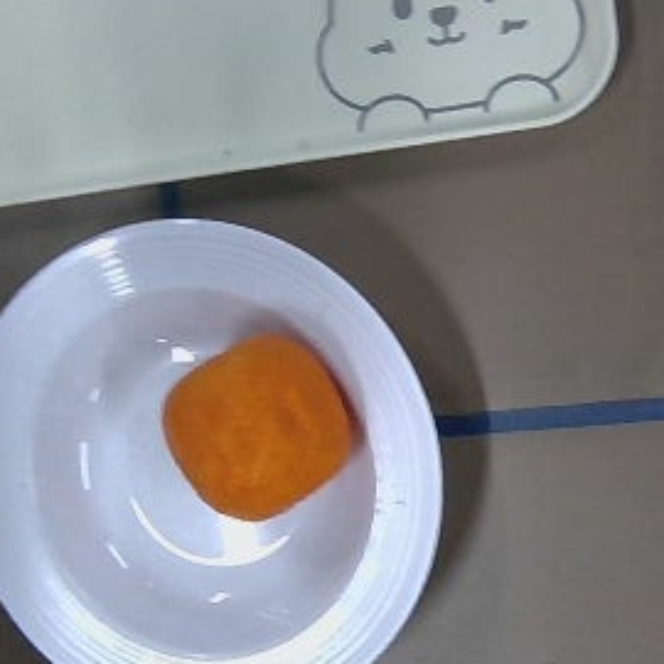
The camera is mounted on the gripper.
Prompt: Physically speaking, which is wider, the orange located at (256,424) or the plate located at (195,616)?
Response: the plate

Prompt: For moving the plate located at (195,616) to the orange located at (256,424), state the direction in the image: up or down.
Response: up

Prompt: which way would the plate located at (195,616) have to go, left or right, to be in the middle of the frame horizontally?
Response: right

